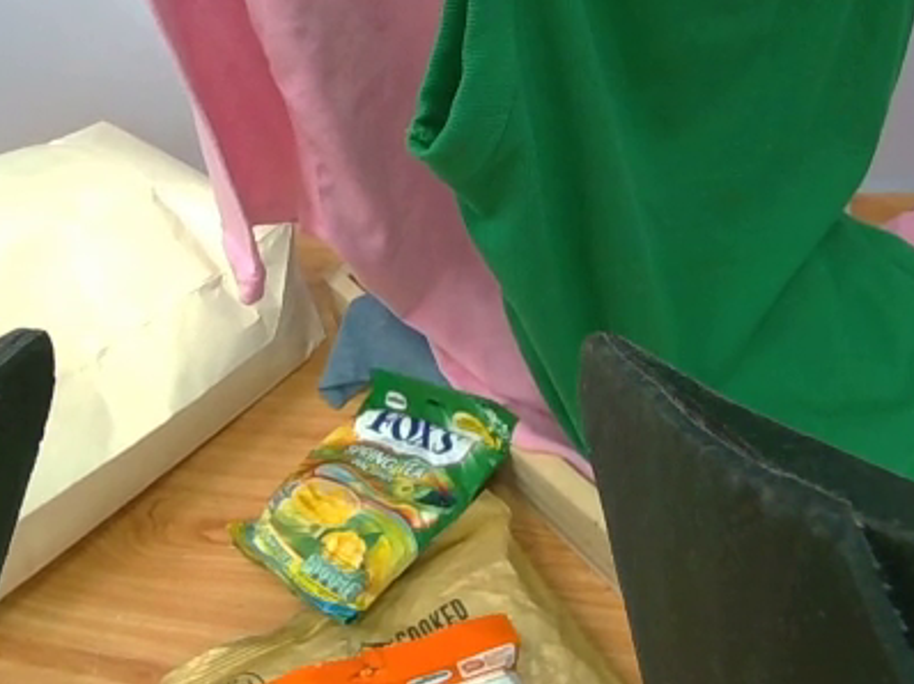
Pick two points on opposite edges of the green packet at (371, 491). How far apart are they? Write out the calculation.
True size ≈ 15.2 cm
Opposite edges: (286, 583), (465, 392)
Size in the image = √((465 − 286)² + (583 − 392)²) = 262 px
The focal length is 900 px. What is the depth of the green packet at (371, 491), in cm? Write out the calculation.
Distance = focal length × true size / size in the image = 900 × 15.2 / 262 = 52.2 cm
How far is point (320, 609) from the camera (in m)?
0.46
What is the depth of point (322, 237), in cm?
46.2
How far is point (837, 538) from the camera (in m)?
0.07
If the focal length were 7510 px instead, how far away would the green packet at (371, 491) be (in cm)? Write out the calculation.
Distance = focal length × true size / size in the image = 7510 × 15.2 / 262 = 435.7 cm
